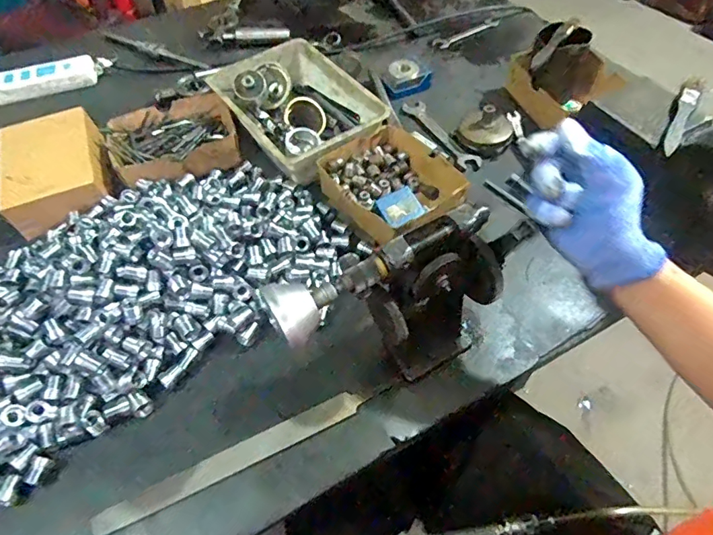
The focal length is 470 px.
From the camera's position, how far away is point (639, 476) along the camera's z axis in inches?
39.18

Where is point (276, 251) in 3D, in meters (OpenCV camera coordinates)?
(-0.095, -0.019, 0.553)

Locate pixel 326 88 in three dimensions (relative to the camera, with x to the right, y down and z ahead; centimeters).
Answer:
(-4.7, -28.4, 74.4)

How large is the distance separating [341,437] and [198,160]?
1.409 ft

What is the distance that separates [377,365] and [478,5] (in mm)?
793

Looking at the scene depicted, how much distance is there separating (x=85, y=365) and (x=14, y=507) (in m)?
0.13

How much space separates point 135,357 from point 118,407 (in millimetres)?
50

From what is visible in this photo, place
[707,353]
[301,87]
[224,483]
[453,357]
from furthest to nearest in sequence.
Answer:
[301,87]
[453,357]
[224,483]
[707,353]

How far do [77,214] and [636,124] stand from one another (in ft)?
2.27

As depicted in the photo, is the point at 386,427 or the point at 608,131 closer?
the point at 386,427

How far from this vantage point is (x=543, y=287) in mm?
556

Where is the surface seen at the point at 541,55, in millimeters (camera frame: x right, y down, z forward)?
(266, -306, 677)

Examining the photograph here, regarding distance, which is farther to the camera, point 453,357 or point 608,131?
point 608,131

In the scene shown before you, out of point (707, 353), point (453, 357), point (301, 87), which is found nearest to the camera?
point (707, 353)

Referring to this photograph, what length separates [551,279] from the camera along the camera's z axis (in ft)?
1.85

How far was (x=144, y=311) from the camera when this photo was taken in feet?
1.64

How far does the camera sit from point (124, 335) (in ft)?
1.60

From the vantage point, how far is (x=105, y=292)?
0.49m

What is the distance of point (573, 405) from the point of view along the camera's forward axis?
3.581ft

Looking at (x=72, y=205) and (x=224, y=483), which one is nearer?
(x=224, y=483)

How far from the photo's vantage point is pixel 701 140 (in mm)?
492

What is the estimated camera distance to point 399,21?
0.94m

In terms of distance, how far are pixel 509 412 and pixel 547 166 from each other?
32.9 cm
